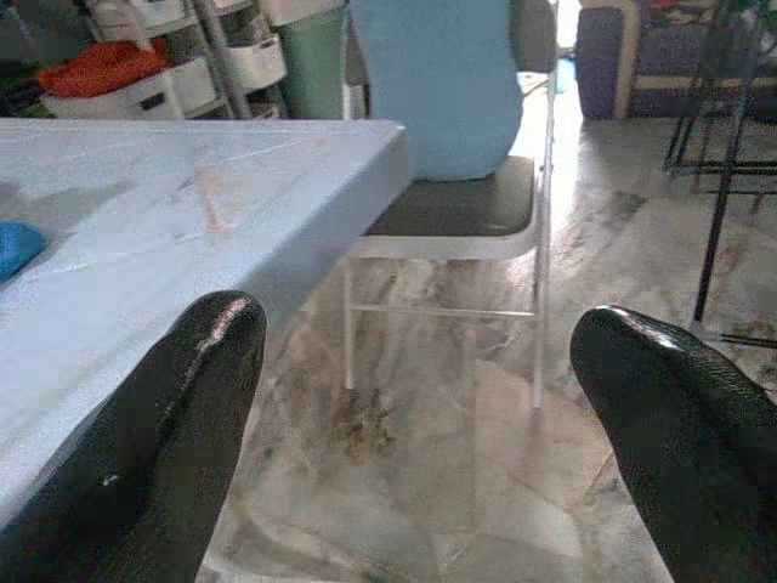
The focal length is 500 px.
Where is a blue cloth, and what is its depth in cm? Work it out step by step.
Pixel: (438, 55)
Endpoints: (370, 94), (515, 77)
Span in pixels = √((515 - 370)² + (94 - 77)²) = 146 px
Real span ≈ 26.7 cm
Depth = focal length × real span / span in pixels = 500 × 26.7 / 146 = 91.4 cm
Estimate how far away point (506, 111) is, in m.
0.90
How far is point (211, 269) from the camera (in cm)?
23.6
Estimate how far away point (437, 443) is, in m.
0.99
